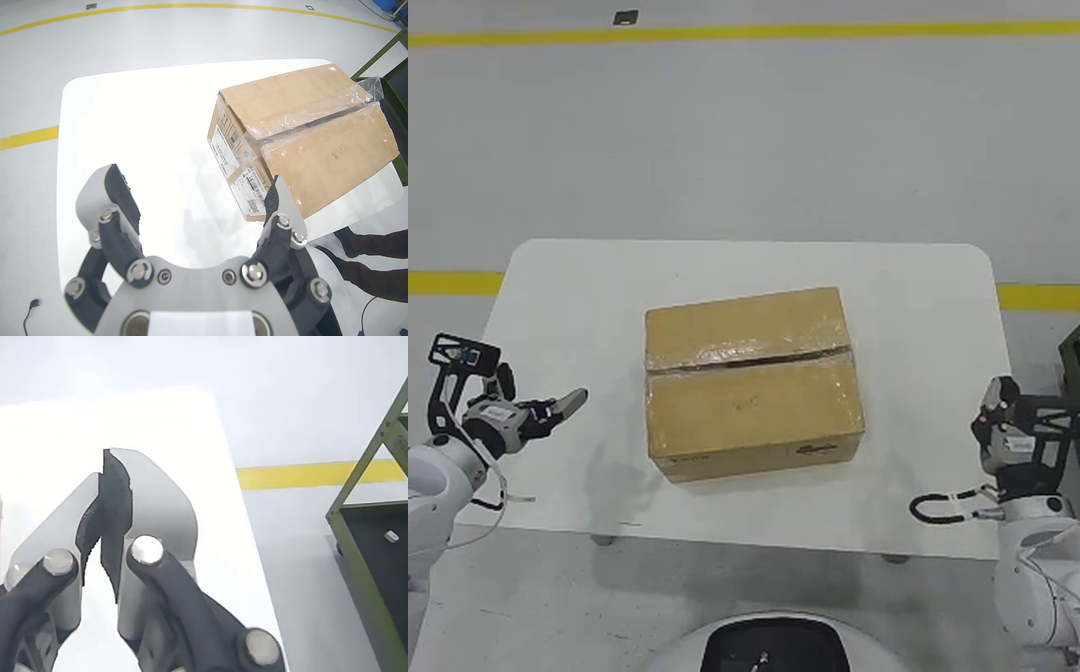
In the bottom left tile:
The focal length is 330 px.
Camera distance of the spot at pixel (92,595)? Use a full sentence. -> Seen from the camera, the spot at pixel (92,595) lies at a depth of 34.3 centimetres.
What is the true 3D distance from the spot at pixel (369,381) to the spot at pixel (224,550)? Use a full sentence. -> The real-world distance between the spot at pixel (369,381) and the spot at pixel (224,550) is approximately 167.5 centimetres.
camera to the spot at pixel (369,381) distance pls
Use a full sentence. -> In camera coordinates, the spot at pixel (369,381) has a depth of 173.1 centimetres.
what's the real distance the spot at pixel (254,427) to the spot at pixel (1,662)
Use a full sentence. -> A string stretched from the spot at pixel (254,427) to the spot at pixel (1,662) would measure 148.1 centimetres.
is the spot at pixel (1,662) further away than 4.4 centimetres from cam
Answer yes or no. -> yes
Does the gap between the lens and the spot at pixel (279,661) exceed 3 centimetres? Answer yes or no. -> yes
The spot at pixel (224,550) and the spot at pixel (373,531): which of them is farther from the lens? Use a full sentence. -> Of the spot at pixel (224,550) and the spot at pixel (373,531), the more distant from the viewpoint is the spot at pixel (373,531).
